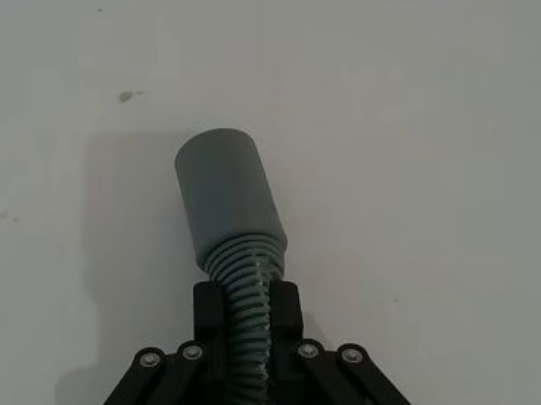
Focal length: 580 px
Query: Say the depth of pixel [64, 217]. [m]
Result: 0.199m
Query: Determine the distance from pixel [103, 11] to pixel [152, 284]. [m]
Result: 0.125m
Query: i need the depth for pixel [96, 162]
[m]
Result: 0.209m
